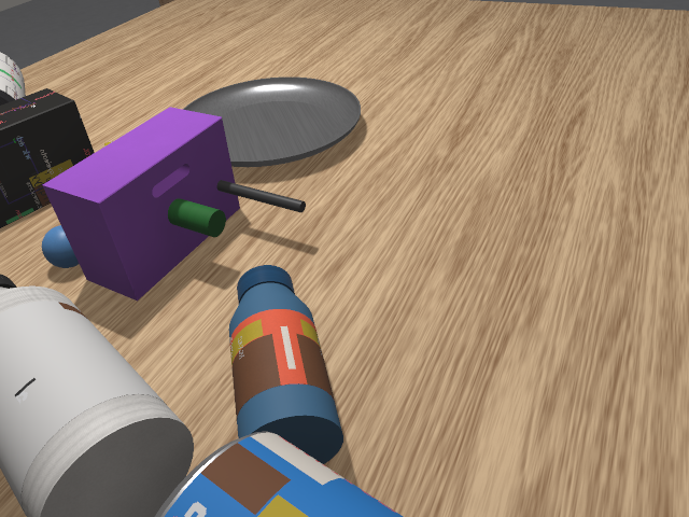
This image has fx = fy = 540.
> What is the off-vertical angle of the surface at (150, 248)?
0 deg
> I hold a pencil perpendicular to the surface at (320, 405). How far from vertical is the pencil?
41 deg
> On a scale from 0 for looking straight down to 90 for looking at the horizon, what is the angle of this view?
50 deg
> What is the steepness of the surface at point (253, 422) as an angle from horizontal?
39 deg
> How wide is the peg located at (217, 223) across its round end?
1.7 centimetres
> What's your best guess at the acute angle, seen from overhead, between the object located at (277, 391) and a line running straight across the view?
77 deg
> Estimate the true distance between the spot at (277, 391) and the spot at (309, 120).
32.3 centimetres
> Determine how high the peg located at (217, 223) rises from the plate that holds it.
3.1 centimetres
